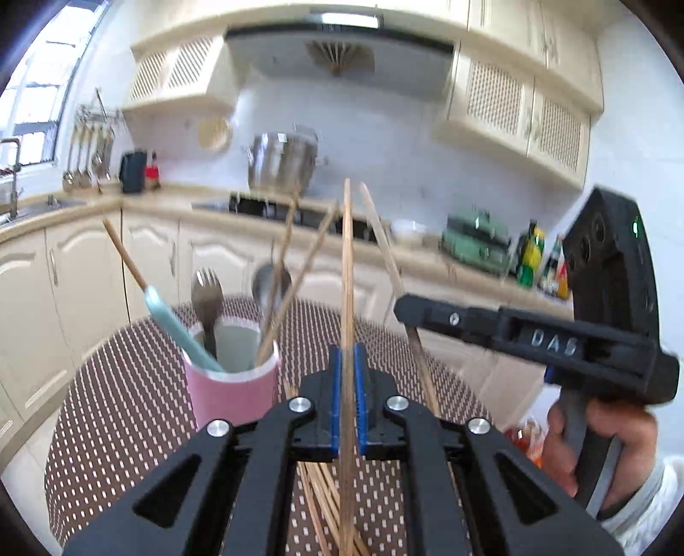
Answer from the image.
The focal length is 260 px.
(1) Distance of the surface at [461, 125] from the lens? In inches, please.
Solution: The depth is 32.2 in.
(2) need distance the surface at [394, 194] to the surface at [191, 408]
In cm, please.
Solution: 124.8 cm
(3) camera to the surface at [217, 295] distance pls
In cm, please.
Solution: 21.5 cm from the camera.
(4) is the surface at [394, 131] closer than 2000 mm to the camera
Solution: Yes.
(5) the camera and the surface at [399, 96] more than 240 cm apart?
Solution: No.
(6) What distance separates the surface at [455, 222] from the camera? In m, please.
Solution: I'd say 0.967 m.
